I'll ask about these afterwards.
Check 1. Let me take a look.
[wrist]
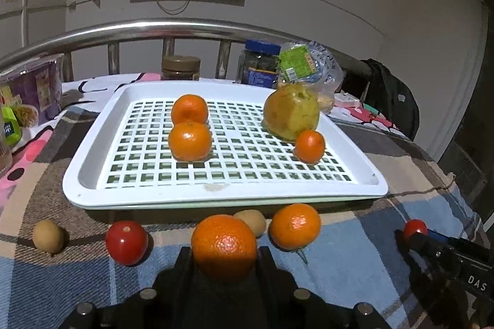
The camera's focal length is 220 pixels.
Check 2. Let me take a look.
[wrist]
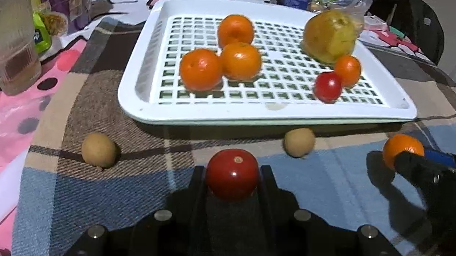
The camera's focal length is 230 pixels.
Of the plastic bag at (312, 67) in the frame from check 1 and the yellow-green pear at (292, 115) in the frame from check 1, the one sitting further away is the plastic bag.
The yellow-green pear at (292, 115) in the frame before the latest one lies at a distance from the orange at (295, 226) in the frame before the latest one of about 0.142 m.
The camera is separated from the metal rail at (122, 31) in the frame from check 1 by 0.361 m.
